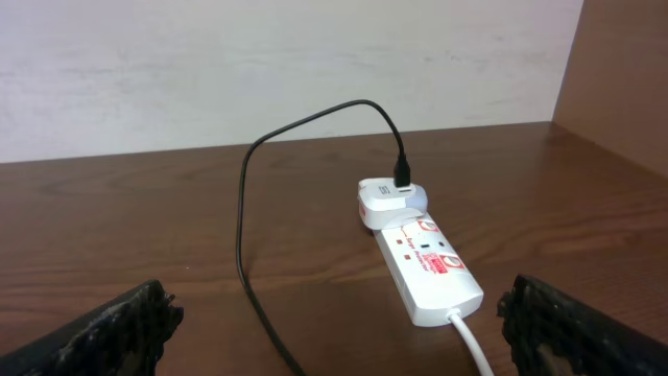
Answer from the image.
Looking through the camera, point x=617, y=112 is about 21.6 inches away.
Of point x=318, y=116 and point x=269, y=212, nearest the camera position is point x=269, y=212.
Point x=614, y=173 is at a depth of 19.4 inches.
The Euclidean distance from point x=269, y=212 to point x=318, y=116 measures 9.2 inches.
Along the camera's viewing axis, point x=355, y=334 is 10.6 inches out.
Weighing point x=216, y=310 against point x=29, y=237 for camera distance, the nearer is point x=216, y=310.
